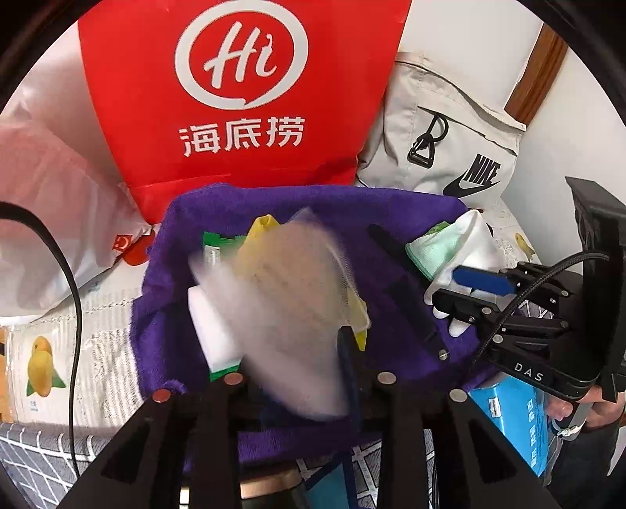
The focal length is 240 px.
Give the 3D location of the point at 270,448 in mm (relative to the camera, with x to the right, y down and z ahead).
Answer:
(-21, 98, 107)

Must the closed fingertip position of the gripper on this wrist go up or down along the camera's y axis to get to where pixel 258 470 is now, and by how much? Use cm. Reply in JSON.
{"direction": "down", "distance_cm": 6.9}

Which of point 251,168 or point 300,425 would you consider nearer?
point 300,425

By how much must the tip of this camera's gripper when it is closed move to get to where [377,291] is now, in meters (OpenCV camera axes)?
(0.063, -0.017, 0.082)

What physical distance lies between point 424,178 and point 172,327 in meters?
0.285

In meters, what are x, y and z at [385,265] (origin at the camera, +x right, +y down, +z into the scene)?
(0.075, -0.006, 0.229)

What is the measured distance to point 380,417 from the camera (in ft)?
0.215

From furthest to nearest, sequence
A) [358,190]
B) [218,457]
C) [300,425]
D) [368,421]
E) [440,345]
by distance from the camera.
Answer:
[358,190] → [440,345] → [300,425] → [368,421] → [218,457]

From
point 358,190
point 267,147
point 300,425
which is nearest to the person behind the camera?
point 300,425

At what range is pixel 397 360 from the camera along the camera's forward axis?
0.603 feet

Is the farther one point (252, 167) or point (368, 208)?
point (368, 208)

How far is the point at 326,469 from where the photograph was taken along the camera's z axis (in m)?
0.135

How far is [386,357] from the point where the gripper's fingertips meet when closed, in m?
0.091

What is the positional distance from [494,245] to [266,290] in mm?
206

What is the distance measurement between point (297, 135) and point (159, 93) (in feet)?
0.370

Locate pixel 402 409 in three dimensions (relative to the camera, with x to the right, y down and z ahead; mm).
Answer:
(29, 42, 61)

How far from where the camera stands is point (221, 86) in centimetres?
11.6

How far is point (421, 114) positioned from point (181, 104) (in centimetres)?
22.6

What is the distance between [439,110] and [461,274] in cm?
17.4

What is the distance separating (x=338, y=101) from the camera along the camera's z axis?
0.149 meters

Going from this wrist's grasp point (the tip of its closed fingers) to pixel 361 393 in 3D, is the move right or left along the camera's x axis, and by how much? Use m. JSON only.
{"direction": "right", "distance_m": 0.018}

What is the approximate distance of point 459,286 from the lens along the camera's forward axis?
7.39 inches

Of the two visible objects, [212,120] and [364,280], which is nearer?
[212,120]

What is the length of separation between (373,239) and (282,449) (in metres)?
0.206

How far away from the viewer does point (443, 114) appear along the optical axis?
0.615 feet

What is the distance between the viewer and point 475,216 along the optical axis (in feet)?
0.562

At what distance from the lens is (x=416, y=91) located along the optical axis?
176 mm
